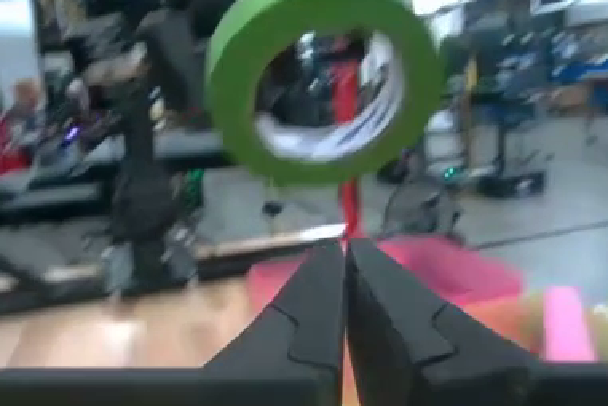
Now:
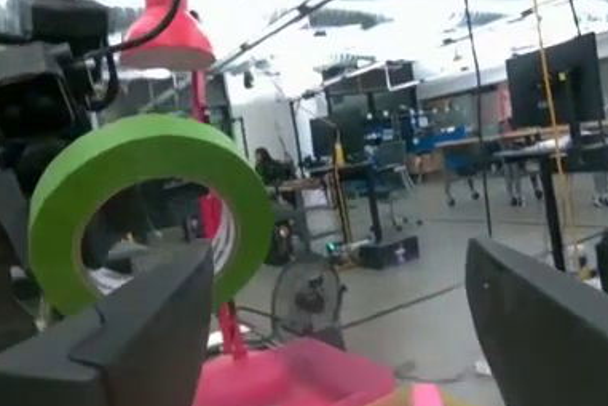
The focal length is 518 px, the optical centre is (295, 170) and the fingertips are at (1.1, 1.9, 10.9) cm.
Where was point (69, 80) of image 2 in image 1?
out of view
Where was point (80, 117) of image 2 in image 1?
out of view
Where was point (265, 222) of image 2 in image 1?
[432, 86]
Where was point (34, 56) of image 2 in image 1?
out of view
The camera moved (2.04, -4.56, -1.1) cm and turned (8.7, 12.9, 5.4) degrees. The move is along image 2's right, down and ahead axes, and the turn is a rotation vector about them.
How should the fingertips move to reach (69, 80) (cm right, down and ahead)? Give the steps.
Match in image 1: out of view, so can't triangulate
Depth ≈ 31.9 cm
Right of the camera = (x - centre x) × depth / focal length = (69 - 295) × 31.9 / 518 = -13.9 cm
Down from the camera = (y - centre y) × depth / focal length = (80 - 170) × 31.9 / 518 = -5.5 cm
From the fingertips = (right, down, depth) - fingertips = (-13.9, -5.5, 31.9) - (1.1, 1.9, 10.9) = (-15.0, -7.4, 21.0) cm
Between the fingers? no
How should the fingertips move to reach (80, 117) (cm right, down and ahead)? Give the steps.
Match in image 1: out of view, so can't triangulate
Depth ≈ 32.8 cm
Right of the camera = (x - centre x) × depth / focal length = (80 - 295) × 32.8 / 518 = -13.6 cm
Down from the camera = (y - centre y) × depth / focal length = (117 - 170) × 32.8 / 518 = -3.4 cm
From the fingertips = (right, down, depth) - fingertips = (-13.6, -3.4, 32.8) - (1.1, 1.9, 10.9) = (-14.7, -5.3, 21.9) cm
Between the fingers? no
